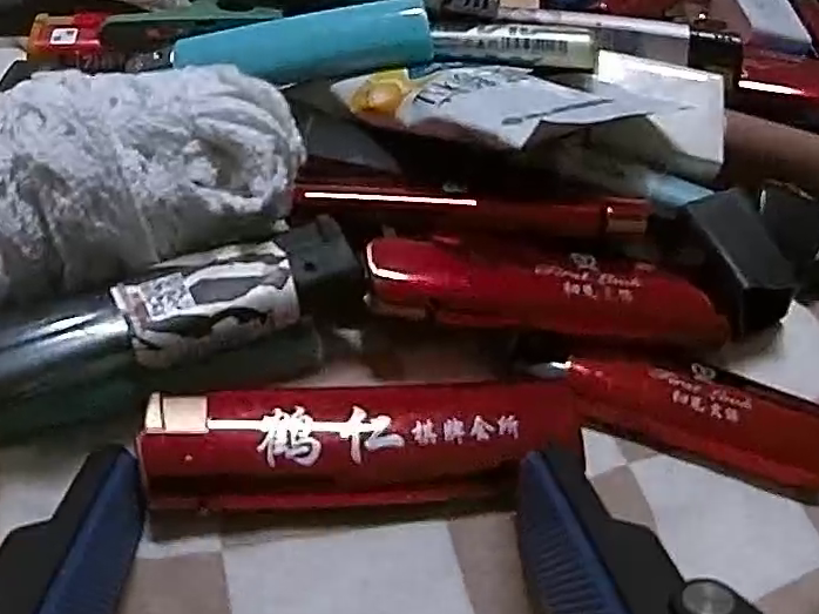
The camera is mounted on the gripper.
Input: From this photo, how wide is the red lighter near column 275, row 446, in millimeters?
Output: I'd estimate 20 millimeters.
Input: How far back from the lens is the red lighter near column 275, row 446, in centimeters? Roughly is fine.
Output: About 11 centimeters.
